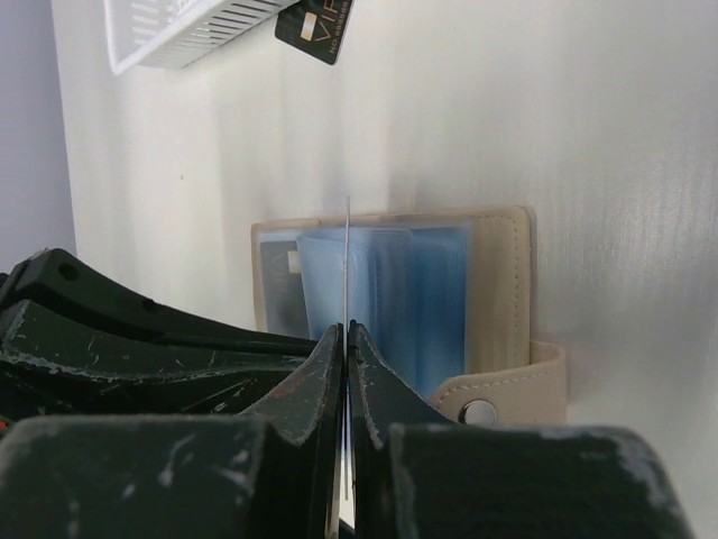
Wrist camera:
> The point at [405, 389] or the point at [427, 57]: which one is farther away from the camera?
point at [427, 57]
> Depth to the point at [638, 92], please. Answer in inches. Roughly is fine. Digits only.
4
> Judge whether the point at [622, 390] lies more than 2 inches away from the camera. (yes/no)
yes
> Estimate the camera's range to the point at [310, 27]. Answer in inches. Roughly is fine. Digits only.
8
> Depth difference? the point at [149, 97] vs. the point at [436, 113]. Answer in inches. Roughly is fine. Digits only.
8
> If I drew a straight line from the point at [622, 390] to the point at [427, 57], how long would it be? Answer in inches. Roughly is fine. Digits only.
5
